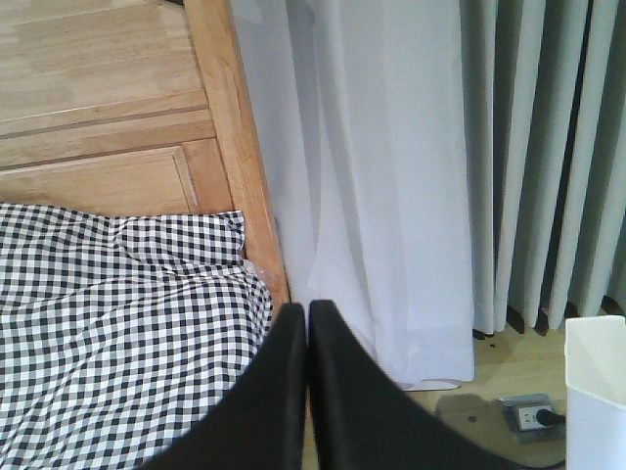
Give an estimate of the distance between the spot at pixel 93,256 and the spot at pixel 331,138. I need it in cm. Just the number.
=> 47.7
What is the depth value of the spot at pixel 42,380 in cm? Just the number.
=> 73.7
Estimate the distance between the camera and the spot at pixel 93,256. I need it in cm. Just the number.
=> 81.7
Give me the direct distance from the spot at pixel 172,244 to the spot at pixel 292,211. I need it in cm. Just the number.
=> 29.1
